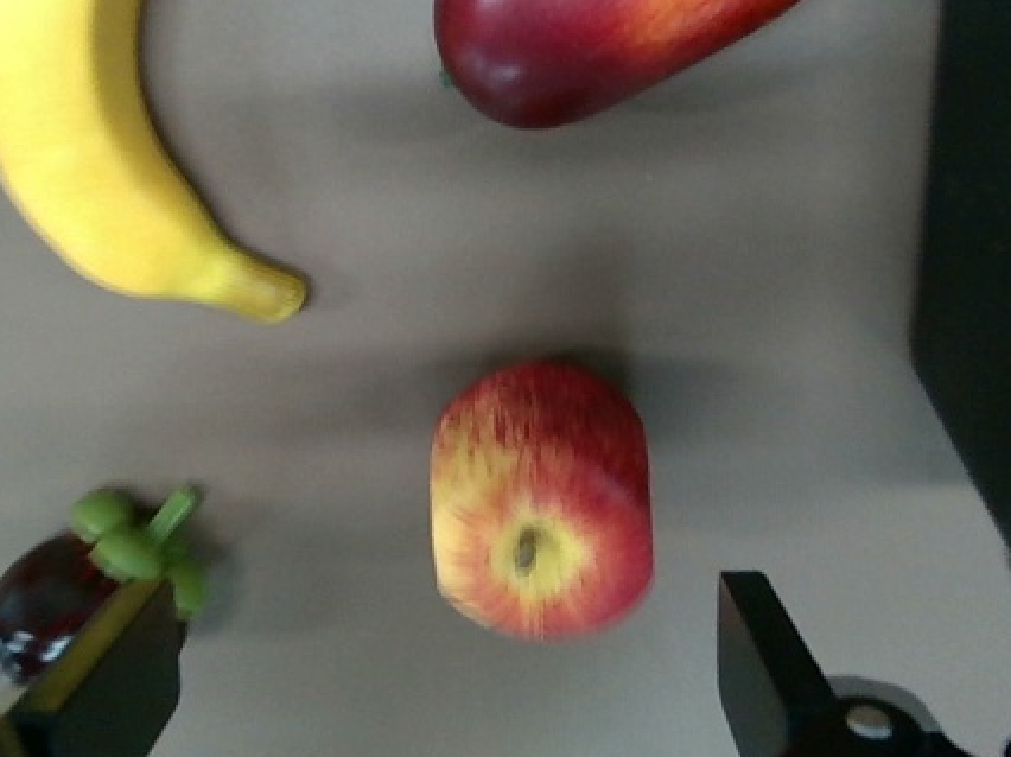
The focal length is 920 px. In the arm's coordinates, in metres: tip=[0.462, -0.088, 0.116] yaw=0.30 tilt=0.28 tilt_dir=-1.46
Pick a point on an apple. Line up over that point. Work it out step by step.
Apple: pixel (542, 499)
Going straight down, the gripper lands at: (497, 299)
Gap right in the picture: about 0.014 m
Gap up in the picture: about -0.030 m
Picture right, in the arm's axes = (cos(yaw), sin(yaw)) = (cos(0.30), sin(0.30)) = (0.955, 0.296)
Picture up, in the arm's axes = (-sin(yaw), cos(yaw)) = (-0.296, 0.955)
Move = gap right * picture right + gap up * picture up = 0.014 * (0.955, 0.296) + (-0.030) * (-0.296, 0.955) = (0.022, -0.025) m
Goal = tip + move = (0.462, -0.088) + (0.022, -0.025) = (0.484, -0.113) m
Distance to move = sqrt(0.022^2 + (-0.025)^2) = 0.033 m
Already lined up (within 0.02 m)? 0.033 >= 0.02, so no
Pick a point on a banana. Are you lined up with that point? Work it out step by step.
Banana: pixel (100, 24)
Going straight down, the gripper lands at: (497, 299)
Gap right in the picture: about -0.098 m
Gap up in the picture: about 0.089 m
Picture right, in the arm's axes = (cos(yaw), sin(yaw)) = (cos(0.30), sin(0.30)) = (0.955, 0.296)
Picture up, in the arm's axes = (-sin(yaw), cos(yaw)) = (-0.296, 0.955)
Move = gap right * picture right + gap up * picture up = -0.098 * (0.955, 0.296) + 0.089 * (-0.296, 0.955) = (-0.120, 0.056) m
Goal = tip + move = (0.462, -0.088) + (-0.120, 0.056) = (0.342, -0.032) m
Distance to move = sqrt((-0.120)^2 + 0.056^2) = 0.132 m
Lined up (within 0.02 m)? 0.132 >= 0.02, so no
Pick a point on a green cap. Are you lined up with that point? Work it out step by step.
Green cap: pixel (129, 554)
Going straight down, the gripper lands at: (497, 299)
Gap right in the picture: about -0.117 m
Gap up in the picture: about -0.074 m
Picture right, in the arm's axes = (cos(yaw), sin(yaw)) = (cos(0.30), sin(0.30)) = (0.955, 0.296)
Picture up, in the arm's axes = (-sin(yaw), cos(yaw)) = (-0.296, 0.955)
Move = gap right * picture right + gap up * picture up = -0.117 * (0.955, 0.296) + (-0.074) * (-0.296, 0.955) = (-0.090, -0.105) m
Goal = tip + move = (0.462, -0.088) + (-0.090, -0.105) = (0.372, -0.193) m
Distance to move = sqrt((-0.090)^2 + (-0.105)^2) = 0.138 m
Lined up (within 0.02 m)? 0.138 >= 0.02, so no
